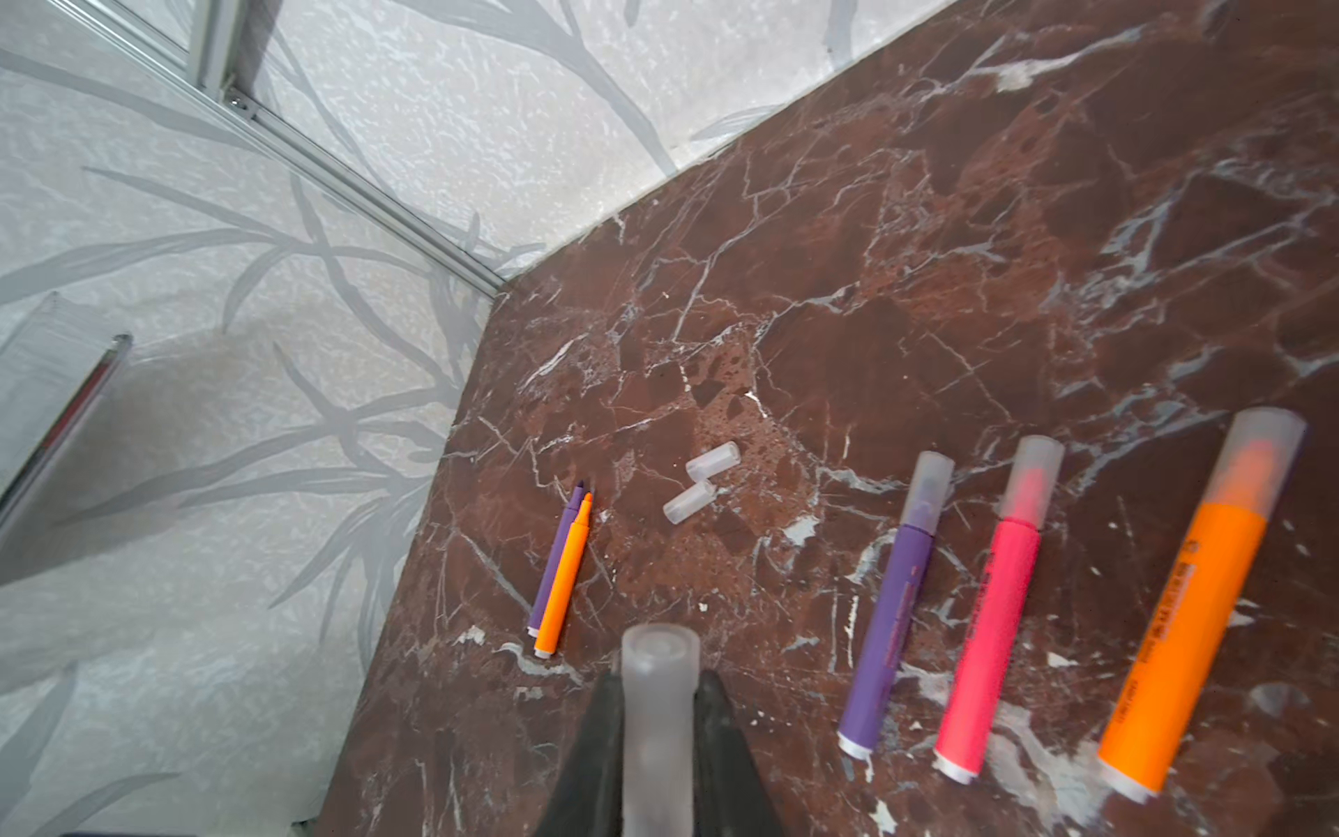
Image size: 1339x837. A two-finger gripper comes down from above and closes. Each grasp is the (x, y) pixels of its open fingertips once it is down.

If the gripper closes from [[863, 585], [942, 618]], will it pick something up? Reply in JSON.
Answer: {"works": true}

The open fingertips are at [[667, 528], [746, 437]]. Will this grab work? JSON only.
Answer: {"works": true}

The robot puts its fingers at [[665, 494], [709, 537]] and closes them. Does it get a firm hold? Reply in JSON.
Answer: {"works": true}

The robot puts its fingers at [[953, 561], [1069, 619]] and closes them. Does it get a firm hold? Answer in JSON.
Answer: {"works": true}

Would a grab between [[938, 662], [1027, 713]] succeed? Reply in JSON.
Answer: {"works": true}

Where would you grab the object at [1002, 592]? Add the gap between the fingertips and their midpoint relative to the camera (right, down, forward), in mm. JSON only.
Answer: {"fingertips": [[953, 583], [1059, 624]], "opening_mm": 37, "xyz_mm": [149, 72, 200]}

